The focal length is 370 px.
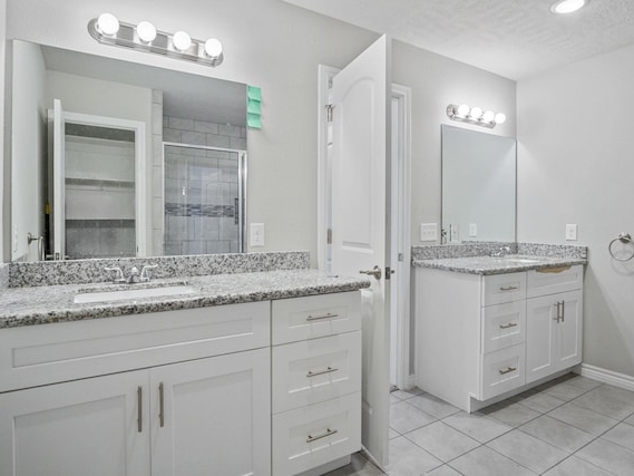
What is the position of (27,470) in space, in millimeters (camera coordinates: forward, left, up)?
(1121, 859, -691)

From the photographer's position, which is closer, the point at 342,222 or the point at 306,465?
the point at 306,465

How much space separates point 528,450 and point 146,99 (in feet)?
8.33

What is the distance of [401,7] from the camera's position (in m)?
2.12

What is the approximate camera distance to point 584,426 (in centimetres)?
206

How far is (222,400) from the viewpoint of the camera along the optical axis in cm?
137

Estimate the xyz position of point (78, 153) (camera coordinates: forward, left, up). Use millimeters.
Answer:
(1647, 1041, 370)

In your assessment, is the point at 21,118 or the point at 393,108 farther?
the point at 393,108

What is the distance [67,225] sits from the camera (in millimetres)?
1635

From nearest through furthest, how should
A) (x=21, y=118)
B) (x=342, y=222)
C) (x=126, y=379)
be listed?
(x=126, y=379) → (x=21, y=118) → (x=342, y=222)

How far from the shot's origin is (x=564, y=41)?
2489mm

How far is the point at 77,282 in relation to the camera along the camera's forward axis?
1.62 m

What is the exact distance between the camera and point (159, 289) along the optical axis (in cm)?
164

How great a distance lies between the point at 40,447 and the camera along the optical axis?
1129 mm

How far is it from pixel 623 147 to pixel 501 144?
81cm

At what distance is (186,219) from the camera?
1846 millimetres

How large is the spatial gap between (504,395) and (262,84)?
7.90 feet

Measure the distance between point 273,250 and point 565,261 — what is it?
211 cm

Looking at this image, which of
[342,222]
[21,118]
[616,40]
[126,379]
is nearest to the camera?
[126,379]

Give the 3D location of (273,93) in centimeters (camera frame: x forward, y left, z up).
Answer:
(204, 24, 79)

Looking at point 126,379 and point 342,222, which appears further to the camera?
point 342,222

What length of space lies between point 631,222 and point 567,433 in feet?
4.94

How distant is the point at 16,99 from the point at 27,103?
1.6 inches
